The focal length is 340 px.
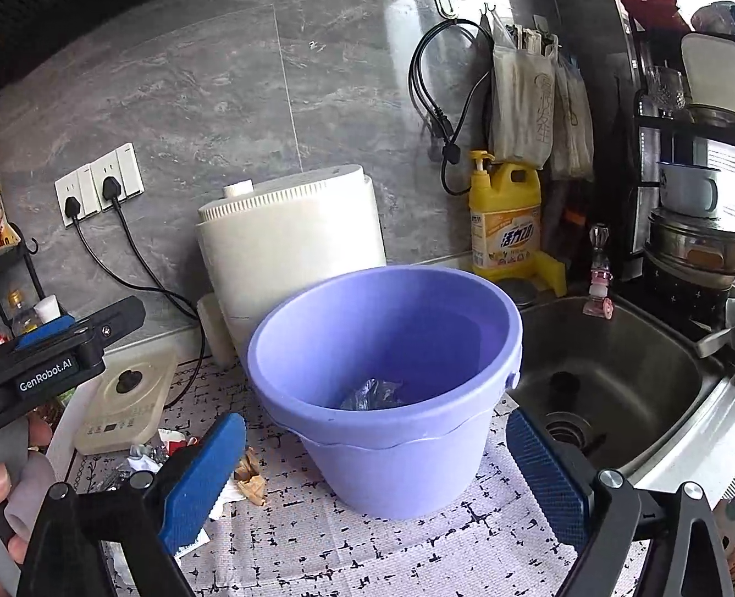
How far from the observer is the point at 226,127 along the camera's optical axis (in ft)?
1.455

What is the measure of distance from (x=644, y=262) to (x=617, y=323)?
0.414 ft

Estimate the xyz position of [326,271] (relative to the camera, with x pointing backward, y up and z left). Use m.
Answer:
(-0.326, 0.026, 0.039)

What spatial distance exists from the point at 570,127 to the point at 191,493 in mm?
697

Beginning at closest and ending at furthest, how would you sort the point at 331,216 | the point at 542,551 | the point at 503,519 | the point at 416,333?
1. the point at 542,551
2. the point at 503,519
3. the point at 331,216
4. the point at 416,333

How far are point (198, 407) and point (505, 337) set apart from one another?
42.1cm

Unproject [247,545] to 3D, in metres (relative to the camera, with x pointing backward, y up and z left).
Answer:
(-0.237, -0.227, 0.114)

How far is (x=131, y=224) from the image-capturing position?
45.2 cm

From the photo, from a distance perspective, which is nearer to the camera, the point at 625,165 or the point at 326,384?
the point at 326,384

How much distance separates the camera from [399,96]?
49.0 centimetres

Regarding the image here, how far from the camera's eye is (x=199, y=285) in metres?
0.530

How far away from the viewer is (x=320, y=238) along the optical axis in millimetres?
314

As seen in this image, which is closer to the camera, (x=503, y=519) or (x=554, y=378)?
(x=503, y=519)

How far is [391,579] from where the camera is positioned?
20.0 centimetres

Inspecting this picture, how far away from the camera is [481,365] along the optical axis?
0.943ft

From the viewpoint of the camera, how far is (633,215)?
1.555 ft

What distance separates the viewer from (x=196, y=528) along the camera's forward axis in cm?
6.8

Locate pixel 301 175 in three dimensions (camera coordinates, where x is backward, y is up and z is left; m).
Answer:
(-0.417, 0.161, 0.086)

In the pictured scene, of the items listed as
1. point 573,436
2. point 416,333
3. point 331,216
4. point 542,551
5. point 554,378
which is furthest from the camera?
point 554,378

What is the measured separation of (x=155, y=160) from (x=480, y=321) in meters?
0.517

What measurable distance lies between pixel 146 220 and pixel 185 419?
322mm

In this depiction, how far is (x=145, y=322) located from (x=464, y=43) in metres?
0.772

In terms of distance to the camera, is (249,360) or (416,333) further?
(416,333)
